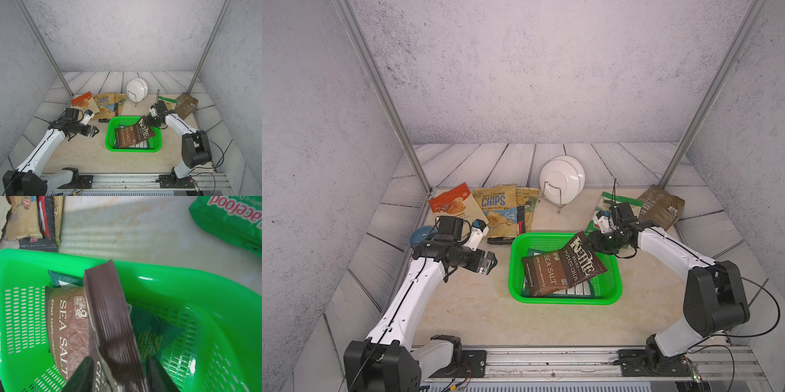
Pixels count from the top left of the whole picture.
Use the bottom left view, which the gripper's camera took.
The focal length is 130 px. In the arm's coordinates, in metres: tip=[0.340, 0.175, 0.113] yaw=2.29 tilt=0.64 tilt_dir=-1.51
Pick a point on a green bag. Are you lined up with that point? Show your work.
Green bag: at (255, 215)
Spot straight below the gripper: (121, 358)
Error right in the image: about 0.084 m
Error up in the image: about 0.106 m
Image right, in the arm's axes = (cos(yaw), sin(yaw)) = (cos(2.29), sin(2.29)) = (-0.659, 0.752)
Image up, in the arm's axes = (-sin(yaw), cos(yaw)) = (-0.752, -0.659)
Move = error right * image right + error up * image up = 0.084 * (-0.659, 0.752) + 0.106 * (-0.752, -0.659) = (-0.135, -0.007) m
New position = tip + move = (0.340, 0.175) + (-0.135, -0.007) = (0.205, 0.168) m
Length of the move = sqrt((-0.135)^2 + (-0.007)^2) = 0.135 m
Lined up (within 0.02 m)? 0.135 >= 0.02, so no
